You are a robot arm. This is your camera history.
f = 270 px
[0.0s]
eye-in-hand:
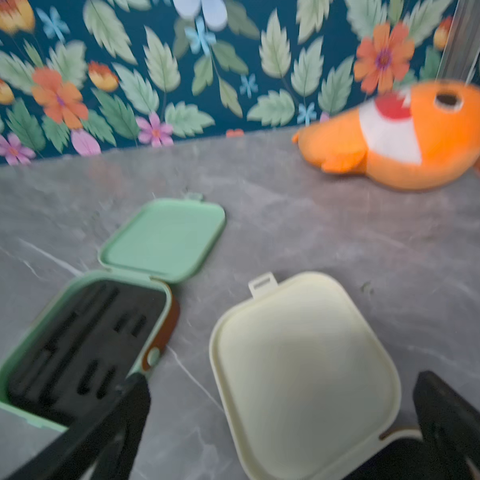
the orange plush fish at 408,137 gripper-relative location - 125 millimetres to the right / 53 millimetres up / 192 millimetres forward.
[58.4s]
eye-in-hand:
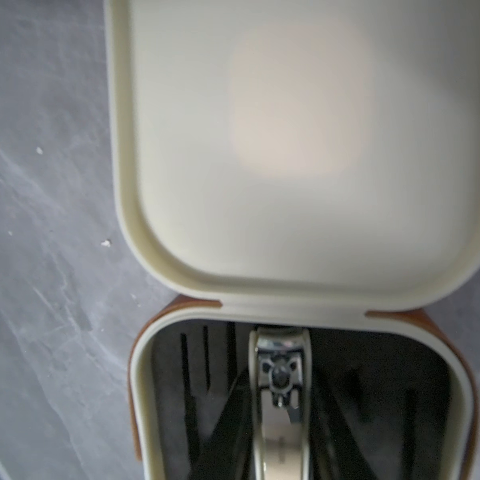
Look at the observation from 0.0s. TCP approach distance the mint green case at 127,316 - 109 millimetres.
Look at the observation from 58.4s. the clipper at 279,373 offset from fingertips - 3 millimetres to the right / 21 millimetres up / 10 millimetres back.
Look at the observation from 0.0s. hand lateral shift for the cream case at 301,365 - 21 millimetres to the right.
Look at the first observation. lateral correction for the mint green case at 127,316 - Left.
